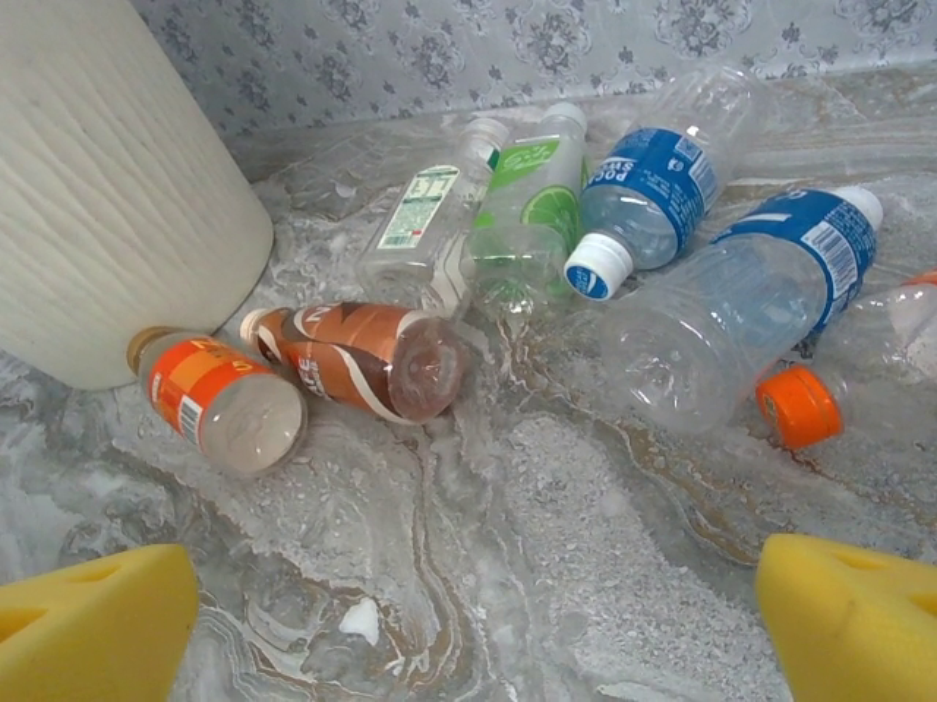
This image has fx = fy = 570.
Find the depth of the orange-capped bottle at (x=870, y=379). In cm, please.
24.6 cm

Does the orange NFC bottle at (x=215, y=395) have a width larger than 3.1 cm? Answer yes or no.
yes

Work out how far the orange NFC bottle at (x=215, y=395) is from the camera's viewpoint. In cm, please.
29.3 cm

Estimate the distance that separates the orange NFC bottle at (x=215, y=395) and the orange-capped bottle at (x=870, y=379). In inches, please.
12.2 in

